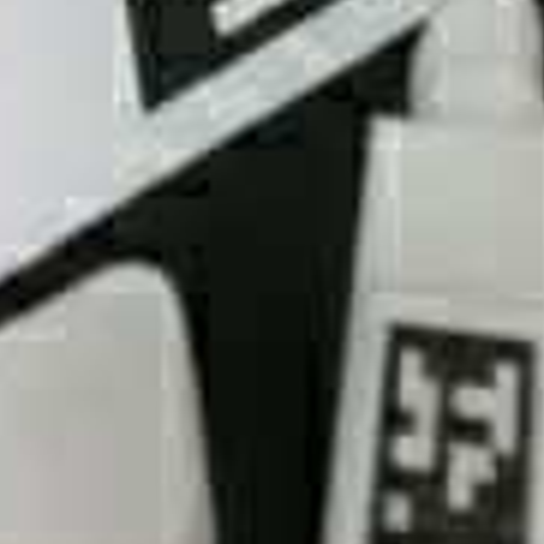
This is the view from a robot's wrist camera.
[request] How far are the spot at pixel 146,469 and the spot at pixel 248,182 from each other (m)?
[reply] 0.052 m
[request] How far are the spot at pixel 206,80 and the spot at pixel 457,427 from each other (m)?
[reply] 0.087 m
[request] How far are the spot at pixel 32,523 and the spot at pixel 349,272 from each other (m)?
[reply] 0.060 m
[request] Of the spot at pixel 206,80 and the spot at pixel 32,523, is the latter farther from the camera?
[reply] no
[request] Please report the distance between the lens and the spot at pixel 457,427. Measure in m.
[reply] 0.121 m
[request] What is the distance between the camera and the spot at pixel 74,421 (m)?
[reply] 0.142 m
